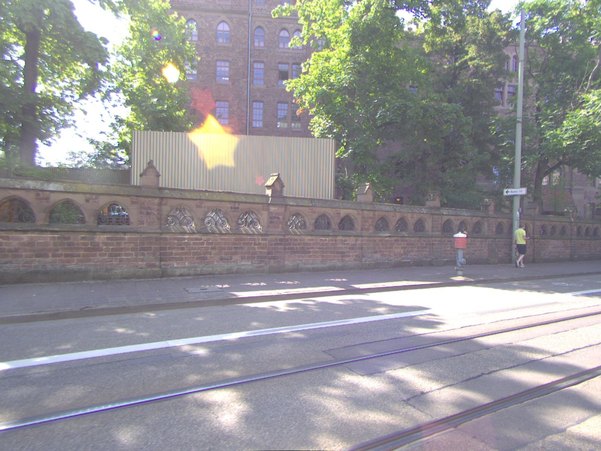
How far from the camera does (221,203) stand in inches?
398

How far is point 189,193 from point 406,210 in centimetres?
803

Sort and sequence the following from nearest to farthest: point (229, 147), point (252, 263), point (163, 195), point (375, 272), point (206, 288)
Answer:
point (206, 288), point (163, 195), point (252, 263), point (375, 272), point (229, 147)

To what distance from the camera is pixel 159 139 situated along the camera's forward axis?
13.2 meters

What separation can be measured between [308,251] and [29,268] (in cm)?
714

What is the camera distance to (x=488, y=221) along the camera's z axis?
54.7 ft

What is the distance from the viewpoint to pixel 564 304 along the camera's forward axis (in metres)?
7.53

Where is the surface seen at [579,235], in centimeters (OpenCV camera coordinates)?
(1531, 53, 2054)

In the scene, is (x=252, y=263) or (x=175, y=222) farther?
(x=252, y=263)

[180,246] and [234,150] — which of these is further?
[234,150]

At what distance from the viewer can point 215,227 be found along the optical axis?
1005 cm

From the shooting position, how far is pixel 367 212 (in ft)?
41.7

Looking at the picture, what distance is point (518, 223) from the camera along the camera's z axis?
52.7 ft

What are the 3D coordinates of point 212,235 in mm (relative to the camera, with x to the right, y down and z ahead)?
(-2390, 250, 9997)

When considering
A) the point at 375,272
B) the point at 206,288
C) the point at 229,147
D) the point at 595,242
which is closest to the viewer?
the point at 206,288

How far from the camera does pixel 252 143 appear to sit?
44.4 feet

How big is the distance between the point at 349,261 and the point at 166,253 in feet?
19.3

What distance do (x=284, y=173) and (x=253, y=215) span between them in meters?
2.28

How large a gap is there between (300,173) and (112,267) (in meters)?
7.29

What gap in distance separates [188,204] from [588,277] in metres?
13.2

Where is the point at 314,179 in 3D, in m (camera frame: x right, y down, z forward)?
(0.51, -1.65, 13.77)

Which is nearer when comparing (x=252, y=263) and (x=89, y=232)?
(x=89, y=232)

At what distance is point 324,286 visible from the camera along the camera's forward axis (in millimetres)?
8988
